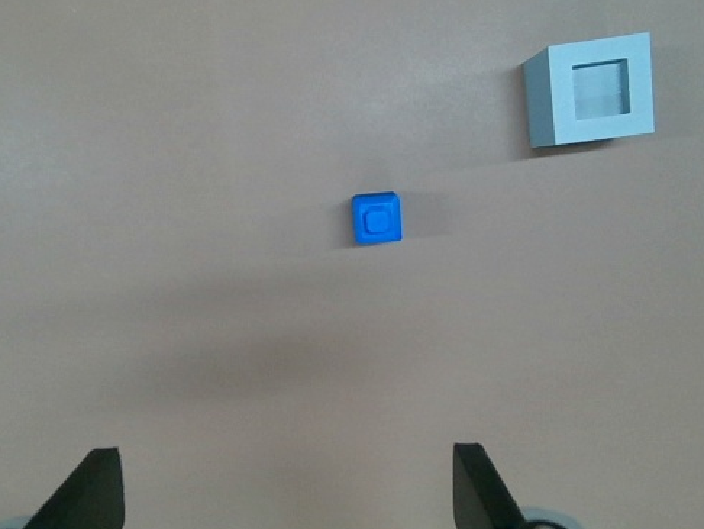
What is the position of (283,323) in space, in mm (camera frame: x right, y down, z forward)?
(-79, 68, 638)

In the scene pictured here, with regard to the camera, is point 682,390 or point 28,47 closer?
point 28,47

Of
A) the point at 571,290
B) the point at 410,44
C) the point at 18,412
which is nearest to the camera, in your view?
the point at 410,44

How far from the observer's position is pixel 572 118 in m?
0.519

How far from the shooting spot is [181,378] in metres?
0.652

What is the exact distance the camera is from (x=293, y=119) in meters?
0.600

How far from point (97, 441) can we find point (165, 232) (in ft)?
0.898

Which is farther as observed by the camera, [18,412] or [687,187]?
[18,412]

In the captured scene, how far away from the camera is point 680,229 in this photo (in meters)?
0.609

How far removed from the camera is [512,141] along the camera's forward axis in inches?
23.56

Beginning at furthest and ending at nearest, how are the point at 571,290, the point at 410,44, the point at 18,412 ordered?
the point at 18,412, the point at 571,290, the point at 410,44

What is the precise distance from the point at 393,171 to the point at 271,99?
153 millimetres

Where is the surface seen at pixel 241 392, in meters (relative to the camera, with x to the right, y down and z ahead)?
(-0.130, 0.149, 0.653)

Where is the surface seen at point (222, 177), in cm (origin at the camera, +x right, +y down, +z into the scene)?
(-14.4, -9.6, 61.2)

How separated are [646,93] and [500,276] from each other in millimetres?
227

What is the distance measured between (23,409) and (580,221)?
27.01 inches

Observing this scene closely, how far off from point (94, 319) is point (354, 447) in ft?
1.113

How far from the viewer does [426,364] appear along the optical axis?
0.642 m

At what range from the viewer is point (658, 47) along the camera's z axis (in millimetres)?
578

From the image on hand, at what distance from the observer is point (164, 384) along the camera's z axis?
0.654m

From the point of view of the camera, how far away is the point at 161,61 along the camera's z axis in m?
0.591

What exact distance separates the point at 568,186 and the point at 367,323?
264 mm

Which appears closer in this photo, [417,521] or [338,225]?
[338,225]
